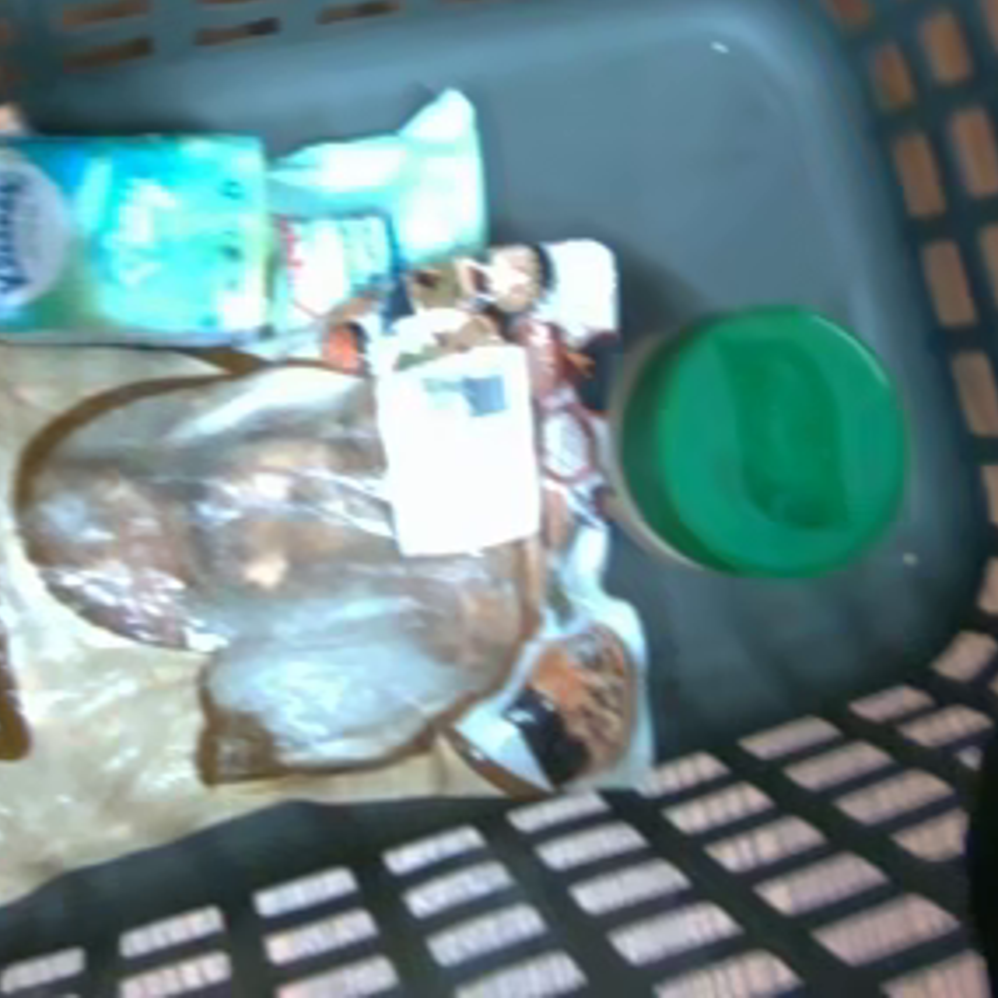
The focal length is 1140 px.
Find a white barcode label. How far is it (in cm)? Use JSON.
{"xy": [456, 400], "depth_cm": 29.3}
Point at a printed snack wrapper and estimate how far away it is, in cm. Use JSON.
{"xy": [127, 635], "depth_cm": 29.0}
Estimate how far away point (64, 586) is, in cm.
28.5
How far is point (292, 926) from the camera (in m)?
0.285
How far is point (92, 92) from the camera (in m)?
0.330
